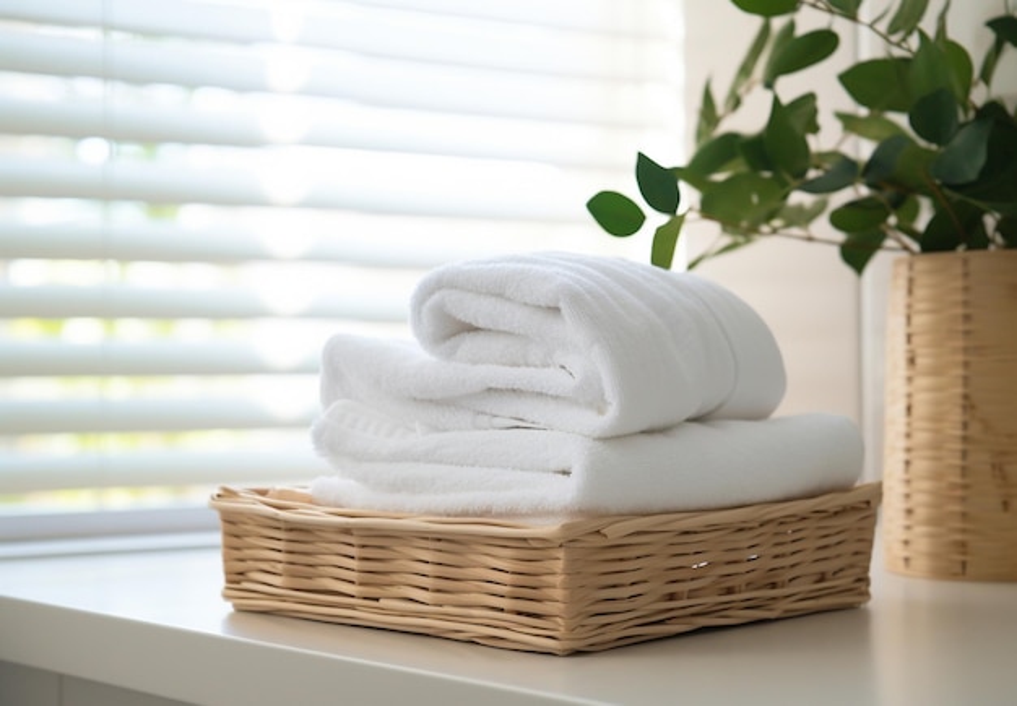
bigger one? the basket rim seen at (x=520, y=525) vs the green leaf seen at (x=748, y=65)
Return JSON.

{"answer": "basket rim"}

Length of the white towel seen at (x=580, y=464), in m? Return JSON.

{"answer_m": 0.31}

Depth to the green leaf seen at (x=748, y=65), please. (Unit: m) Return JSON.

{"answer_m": 1.69}

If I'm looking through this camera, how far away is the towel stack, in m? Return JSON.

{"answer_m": 1.25}

